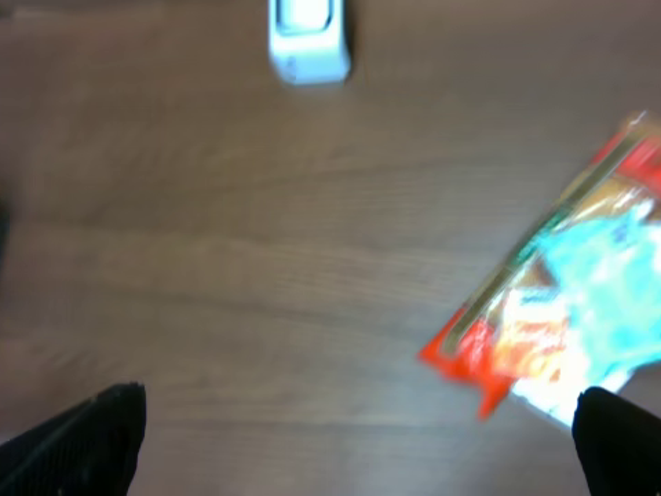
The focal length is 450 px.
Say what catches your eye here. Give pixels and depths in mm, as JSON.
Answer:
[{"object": "teal packet", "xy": [617, 298], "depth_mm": 339}, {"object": "long packet", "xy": [481, 361], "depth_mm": 377}]

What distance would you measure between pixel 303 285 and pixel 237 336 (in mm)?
95

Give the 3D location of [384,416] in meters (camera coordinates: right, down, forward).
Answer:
(0.054, 0.165, 0.433)

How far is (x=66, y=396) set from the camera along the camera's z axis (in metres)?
0.562

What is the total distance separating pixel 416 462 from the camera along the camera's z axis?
0.413 metres

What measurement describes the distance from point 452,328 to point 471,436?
0.328 ft

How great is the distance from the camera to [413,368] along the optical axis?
0.437 m

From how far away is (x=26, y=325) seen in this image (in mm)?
614

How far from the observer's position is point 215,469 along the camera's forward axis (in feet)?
1.559

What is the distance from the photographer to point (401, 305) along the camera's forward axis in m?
0.458

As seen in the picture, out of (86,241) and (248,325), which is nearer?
(248,325)

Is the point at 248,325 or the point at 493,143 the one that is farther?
the point at 248,325

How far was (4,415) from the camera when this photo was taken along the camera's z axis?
0.584 meters

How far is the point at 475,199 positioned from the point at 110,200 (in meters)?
0.483

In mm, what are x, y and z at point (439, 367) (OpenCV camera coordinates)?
(100, 108, 402)

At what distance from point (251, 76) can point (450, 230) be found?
350 mm

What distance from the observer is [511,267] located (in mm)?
399

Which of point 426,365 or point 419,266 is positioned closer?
point 426,365
